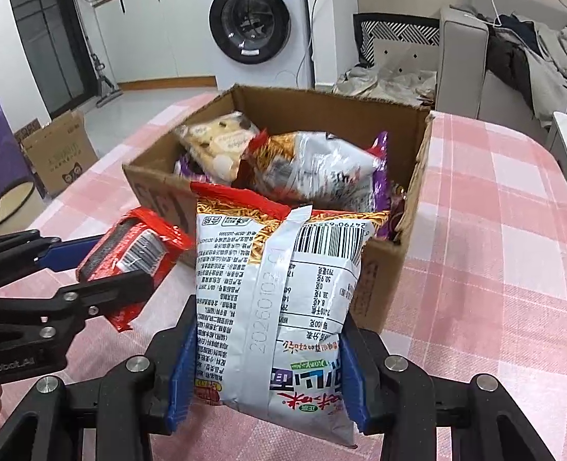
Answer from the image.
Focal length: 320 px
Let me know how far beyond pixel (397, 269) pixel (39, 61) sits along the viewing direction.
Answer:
63.4 inches
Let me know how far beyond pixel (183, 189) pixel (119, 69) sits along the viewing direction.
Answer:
84.0 inches
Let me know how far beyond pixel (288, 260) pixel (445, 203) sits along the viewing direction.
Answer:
8.9 inches
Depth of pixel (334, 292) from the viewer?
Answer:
3.8 inches
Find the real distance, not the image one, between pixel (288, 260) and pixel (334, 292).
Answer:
0.7 inches
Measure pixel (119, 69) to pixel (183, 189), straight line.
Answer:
115.9 inches
